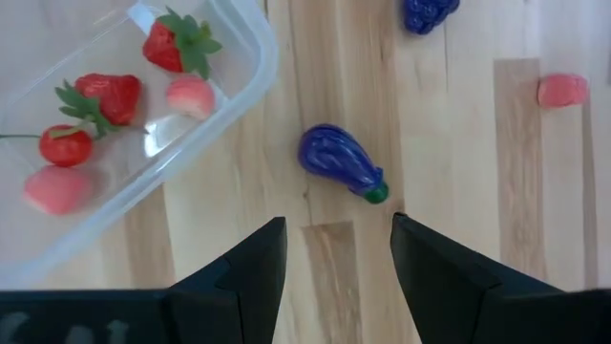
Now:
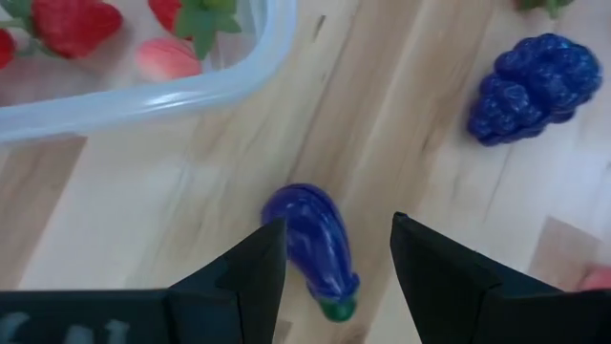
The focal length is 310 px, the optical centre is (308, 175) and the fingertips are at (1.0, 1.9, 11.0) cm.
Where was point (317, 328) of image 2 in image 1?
[369, 214]
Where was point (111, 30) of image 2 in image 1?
[138, 91]
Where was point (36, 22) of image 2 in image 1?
[103, 112]
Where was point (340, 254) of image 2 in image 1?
[364, 161]
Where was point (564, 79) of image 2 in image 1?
out of view
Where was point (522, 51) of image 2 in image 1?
out of view
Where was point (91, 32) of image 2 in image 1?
[131, 100]
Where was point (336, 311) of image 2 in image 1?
[376, 194]
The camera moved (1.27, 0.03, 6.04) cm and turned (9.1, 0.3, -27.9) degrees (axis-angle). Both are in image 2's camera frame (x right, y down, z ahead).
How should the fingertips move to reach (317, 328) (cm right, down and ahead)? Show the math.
In image 1: (369, 214)
Lens distortion: small
Corrected for the turn = (369, 214) rotated by (-9.1, -0.3, 27.9) degrees = (331, 288)
Disparity in y = 288 − 328 = -40 px
Pixels from centre = 288 − 175 = 113 px
Depth = (focal length × move down − pixels from centre × move ahead) / disparity = (310 × 0.03 − 113 × 6.04) / (-40) = (9.3 − 682.52) / (-40) = -673.22 / (-40) = 16.8 cm
Right of the camera = (x − centre x) × depth / focal length = (317 − 308) × 16.8 / 310 = 0.5 cm
Down from the camera = (y − centre y) × depth / focal length = (328 − 175) × 16.8 / 310 = 8.3 cm
Offset = (right, down, depth) − fingertips = (0.5, 8.3, 16.8) − (1.0, 1.9, 11.0) = (-0.5, 6.4, 5.8) cm
Between the fingers? no
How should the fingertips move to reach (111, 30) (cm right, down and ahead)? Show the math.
In image 1: (138, 91)
Lens distortion: small
Corrected for the turn = (138, 91) rotated by (-9.1, -0.3, 27.9) degrees = (189, 74)
Disparity in x = 189 − 111 = 78 px
Pixels from centre = 189 − 308 = -119 px
Depth = (focal length × move right − pixels from centre × move ahead) / disparity = (310 × 1.27 − (-119) × 6.04) / 78 = (393.7 − (-718.76)) / 78 = 1112.46 / 78 = 14.3 cm
Right of the camera ≈ -9.3 cm
Down from the camera ≈ -6.7 cm
Offset = (right, down, depth) − fingertips = (-9.3, -6.7, 14.3) − (1.0, 1.9, 11.0) = (-10.3, -8.6, 3.3) cm
Between the fingers? no
